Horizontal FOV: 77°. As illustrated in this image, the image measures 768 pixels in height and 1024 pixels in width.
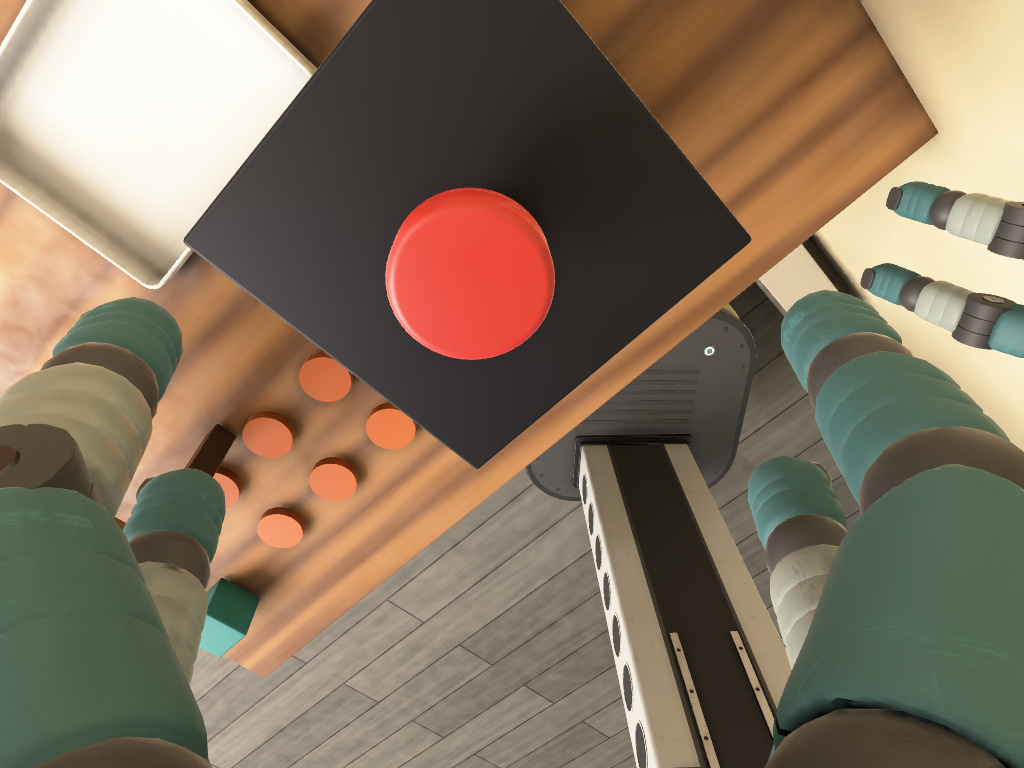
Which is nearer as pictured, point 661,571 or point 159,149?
point 159,149

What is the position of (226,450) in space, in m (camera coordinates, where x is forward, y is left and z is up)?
(0.544, 0.240, -0.056)

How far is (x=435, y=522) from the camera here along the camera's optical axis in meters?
0.62

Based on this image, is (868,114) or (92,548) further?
(868,114)

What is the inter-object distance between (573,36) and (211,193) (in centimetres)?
33.7

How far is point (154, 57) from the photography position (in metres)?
0.42

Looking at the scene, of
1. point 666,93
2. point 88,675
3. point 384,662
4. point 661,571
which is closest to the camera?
point 88,675

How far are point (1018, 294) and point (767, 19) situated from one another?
34.5 cm

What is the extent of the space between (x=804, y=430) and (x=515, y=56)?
1.57 metres

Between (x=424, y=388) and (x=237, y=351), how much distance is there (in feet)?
1.00

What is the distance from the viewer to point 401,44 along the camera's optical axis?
0.721 ft

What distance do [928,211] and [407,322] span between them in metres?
0.22

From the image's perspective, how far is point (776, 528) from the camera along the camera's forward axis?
0.12m

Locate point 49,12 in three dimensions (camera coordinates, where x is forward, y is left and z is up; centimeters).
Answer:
(40.1, 28.7, 23.1)

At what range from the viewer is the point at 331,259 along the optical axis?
0.26 m

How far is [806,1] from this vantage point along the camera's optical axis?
420 mm

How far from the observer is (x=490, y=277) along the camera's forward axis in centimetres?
20.9

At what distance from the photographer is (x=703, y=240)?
0.26 meters

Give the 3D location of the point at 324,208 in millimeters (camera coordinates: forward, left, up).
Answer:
(246, 71, 67)

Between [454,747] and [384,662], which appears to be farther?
[454,747]

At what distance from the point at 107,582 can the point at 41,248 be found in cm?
53.8

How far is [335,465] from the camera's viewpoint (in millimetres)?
574

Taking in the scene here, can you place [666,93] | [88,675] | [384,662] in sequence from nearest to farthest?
1. [88,675]
2. [666,93]
3. [384,662]
